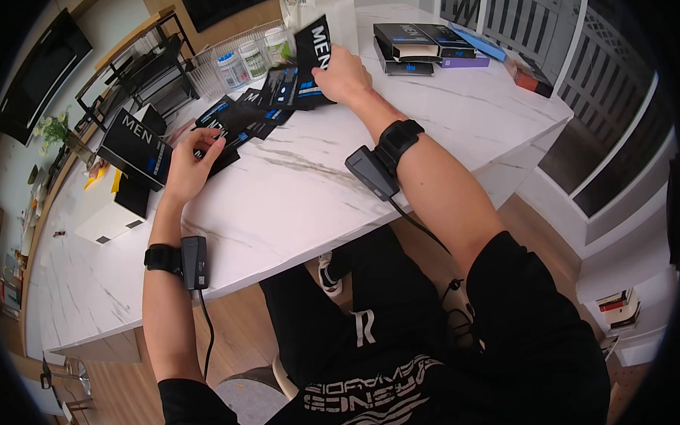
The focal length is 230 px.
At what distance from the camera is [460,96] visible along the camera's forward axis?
37.3 centimetres

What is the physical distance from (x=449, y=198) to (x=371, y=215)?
9.9cm

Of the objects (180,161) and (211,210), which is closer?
(180,161)

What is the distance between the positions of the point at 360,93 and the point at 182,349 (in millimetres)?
410

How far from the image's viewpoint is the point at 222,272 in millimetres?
274

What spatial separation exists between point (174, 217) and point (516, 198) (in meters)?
1.463

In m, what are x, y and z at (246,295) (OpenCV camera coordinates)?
(-0.470, 0.418, 1.044)

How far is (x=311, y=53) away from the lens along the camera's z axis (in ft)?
1.070

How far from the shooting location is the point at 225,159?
35.5 cm

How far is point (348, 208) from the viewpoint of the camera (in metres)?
0.296

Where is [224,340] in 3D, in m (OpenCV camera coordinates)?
(-0.586, 0.656, 0.942)

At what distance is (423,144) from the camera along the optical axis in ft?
0.802

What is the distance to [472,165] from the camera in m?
0.304

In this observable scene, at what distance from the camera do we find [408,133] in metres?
0.245

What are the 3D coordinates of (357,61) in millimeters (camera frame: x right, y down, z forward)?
(28, -219, 285)

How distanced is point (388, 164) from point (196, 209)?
29.7 centimetres

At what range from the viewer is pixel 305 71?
1.146ft

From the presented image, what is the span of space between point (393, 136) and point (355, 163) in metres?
0.055

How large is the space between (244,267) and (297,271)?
0.348 meters
